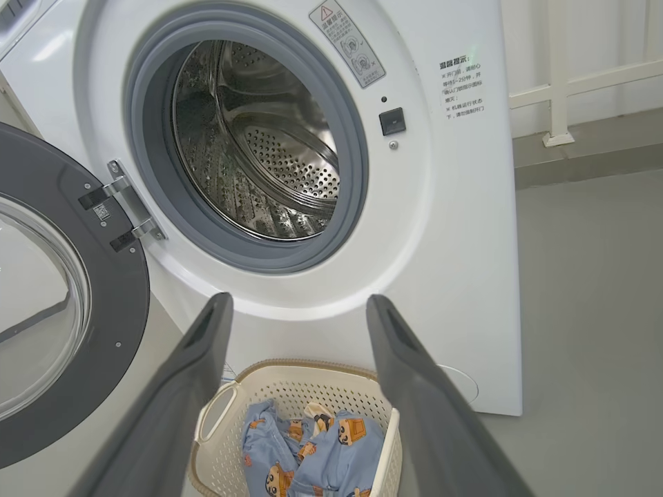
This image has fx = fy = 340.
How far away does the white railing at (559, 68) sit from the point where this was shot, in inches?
36.3 in
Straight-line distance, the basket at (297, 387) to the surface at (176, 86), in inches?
19.6 in
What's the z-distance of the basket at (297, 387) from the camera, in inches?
22.4 in
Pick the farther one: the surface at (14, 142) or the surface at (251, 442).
the surface at (251, 442)
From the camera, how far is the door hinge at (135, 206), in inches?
18.8 in
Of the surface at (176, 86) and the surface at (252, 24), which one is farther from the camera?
the surface at (176, 86)
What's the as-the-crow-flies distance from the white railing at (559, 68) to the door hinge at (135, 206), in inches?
41.7 in
